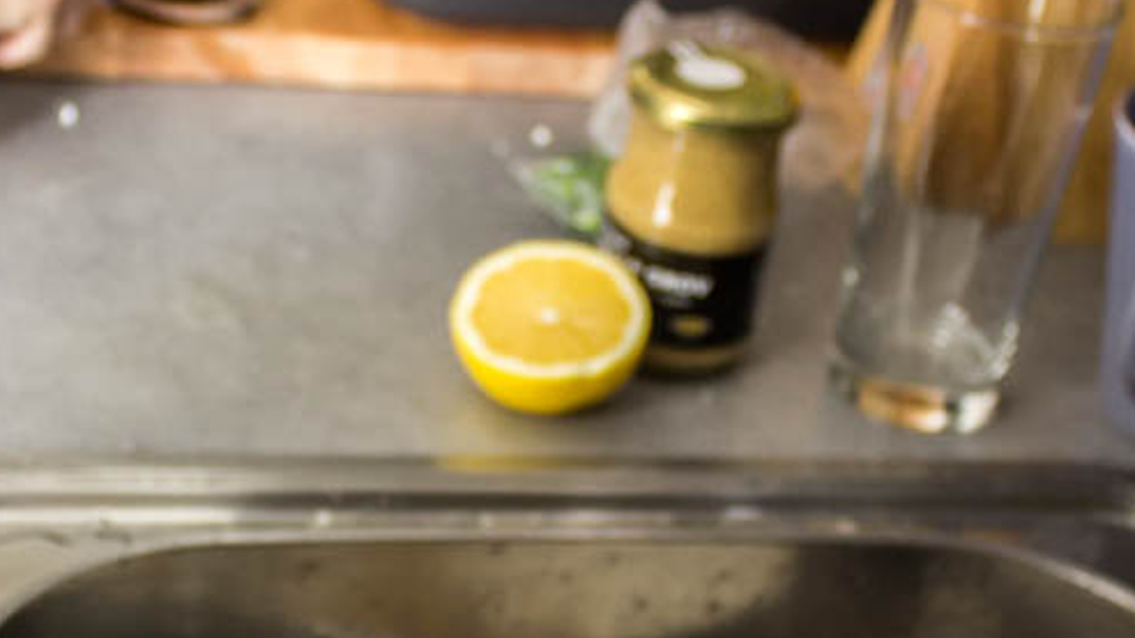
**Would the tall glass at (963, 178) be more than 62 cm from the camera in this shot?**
Yep.

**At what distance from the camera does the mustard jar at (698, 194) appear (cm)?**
109.9 cm.

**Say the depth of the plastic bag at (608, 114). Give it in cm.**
124.3 cm.

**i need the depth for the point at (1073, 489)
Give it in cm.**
111.1 cm.

